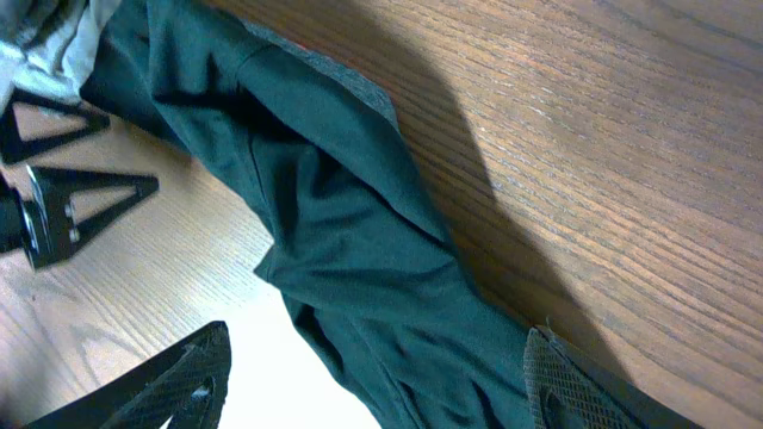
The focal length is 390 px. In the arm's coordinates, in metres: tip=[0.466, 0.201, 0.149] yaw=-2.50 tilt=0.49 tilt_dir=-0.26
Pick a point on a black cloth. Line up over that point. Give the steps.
Black cloth: at (417, 346)
Where the gripper would land: (452, 262)
Offset right in the image ≈ -0.021 m
Offset up in the image ≈ -0.054 m
Image right, in the arm's axes = (cos(yaw), sin(yaw)) = (cos(-2.50), sin(-2.50)) = (-0.801, -0.598)
Image up, in the arm's axes = (-sin(yaw), cos(yaw)) = (0.598, -0.801)
Move = offset right × image right + offset up × image up = -0.021 × (-0.801, -0.598) + (-0.054) × (0.598, -0.801) = (-0.015, 0.056) m
New position = tip + move = (0.466, 0.201) + (-0.015, 0.056) = (0.451, 0.257) m
Distance to move = √((-0.015)² + 0.056²) = 0.058 m
Lined up already (within 0.02 m)? 0.058 ≥ 0.02, so no
